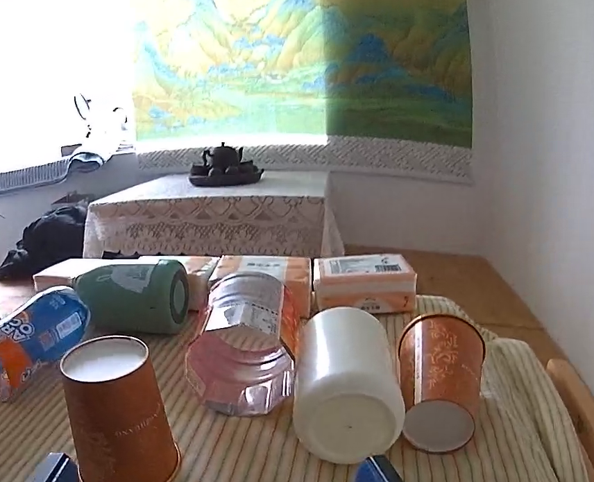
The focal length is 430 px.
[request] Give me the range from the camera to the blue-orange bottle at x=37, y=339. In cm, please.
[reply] 31.9 centimetres
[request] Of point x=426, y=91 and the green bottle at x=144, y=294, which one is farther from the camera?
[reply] Point x=426, y=91
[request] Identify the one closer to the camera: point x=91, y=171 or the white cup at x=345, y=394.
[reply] The white cup at x=345, y=394
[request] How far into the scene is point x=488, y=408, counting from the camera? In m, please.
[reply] 0.304 metres
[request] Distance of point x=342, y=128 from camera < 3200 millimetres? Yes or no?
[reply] Yes
